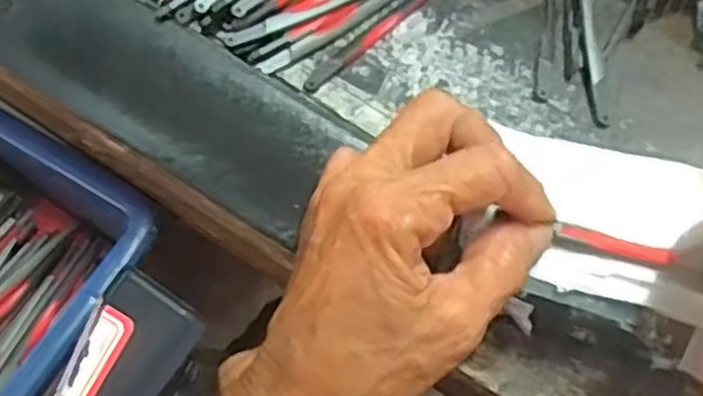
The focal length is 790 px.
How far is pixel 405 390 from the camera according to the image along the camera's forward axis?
0.245 meters

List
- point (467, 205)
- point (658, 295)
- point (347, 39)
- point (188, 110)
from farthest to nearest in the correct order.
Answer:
point (347, 39)
point (188, 110)
point (658, 295)
point (467, 205)

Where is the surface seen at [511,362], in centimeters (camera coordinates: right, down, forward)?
(5.9, 6.2, 32.0)

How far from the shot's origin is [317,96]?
0.344 m

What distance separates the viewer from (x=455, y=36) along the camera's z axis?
368 mm

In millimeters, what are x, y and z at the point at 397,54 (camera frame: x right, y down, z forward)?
(19, -65, 359)

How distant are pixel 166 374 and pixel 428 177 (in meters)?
0.097

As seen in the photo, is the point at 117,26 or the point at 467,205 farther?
the point at 117,26

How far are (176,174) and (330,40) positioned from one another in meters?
0.095

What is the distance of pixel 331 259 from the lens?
0.801ft

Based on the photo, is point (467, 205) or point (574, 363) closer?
point (467, 205)

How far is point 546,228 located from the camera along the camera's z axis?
277 mm

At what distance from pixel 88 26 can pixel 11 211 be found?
0.409ft

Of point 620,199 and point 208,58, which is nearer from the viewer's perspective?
point 620,199

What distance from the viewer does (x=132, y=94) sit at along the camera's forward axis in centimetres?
32.3

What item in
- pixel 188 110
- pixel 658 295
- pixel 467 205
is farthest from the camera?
pixel 188 110

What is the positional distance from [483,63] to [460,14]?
27 mm

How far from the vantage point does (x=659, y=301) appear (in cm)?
28.6

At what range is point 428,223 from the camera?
0.243 m

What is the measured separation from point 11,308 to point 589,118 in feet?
0.932

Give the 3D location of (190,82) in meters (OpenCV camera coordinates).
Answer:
(-0.068, -0.049, 0.326)

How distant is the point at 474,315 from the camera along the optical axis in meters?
0.247

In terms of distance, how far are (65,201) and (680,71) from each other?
11.92 inches
